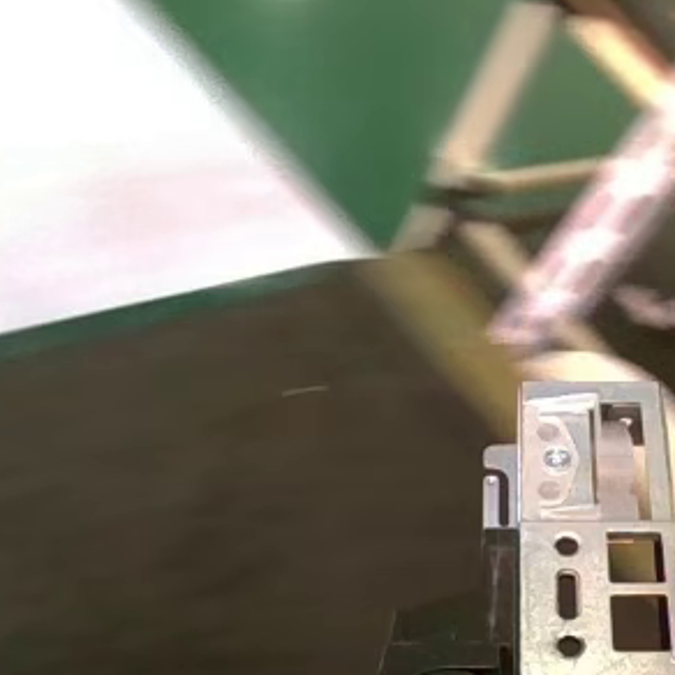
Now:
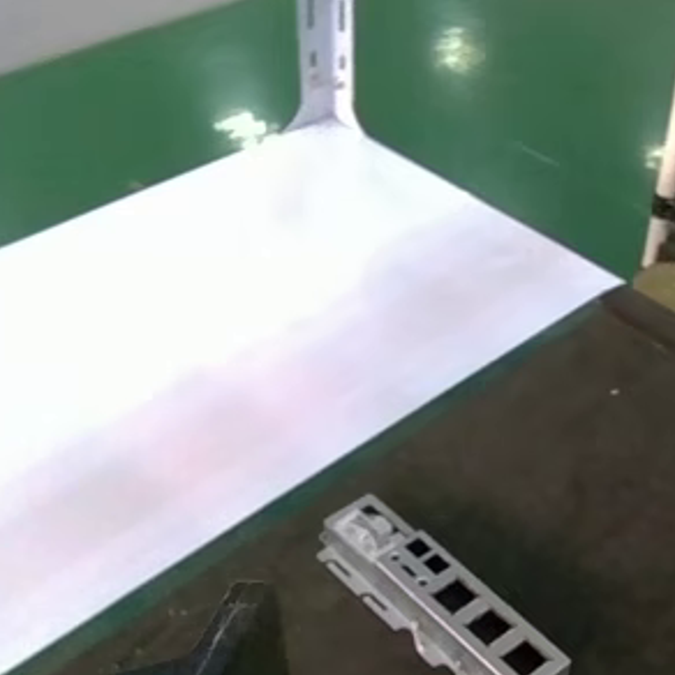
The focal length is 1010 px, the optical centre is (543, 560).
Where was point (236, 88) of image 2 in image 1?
out of view
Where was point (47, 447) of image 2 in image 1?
out of view
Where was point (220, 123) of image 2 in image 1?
out of view
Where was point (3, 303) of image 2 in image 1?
out of view
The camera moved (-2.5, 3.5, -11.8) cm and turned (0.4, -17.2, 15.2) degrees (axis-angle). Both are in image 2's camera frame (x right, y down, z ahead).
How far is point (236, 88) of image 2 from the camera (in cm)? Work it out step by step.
Match in image 1: out of view, so can't triangulate
Estimated depth ≈ 87.0 cm
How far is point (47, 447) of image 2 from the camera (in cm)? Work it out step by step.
Match in image 1: out of view, so can't triangulate
Estimated depth ≈ 62.3 cm
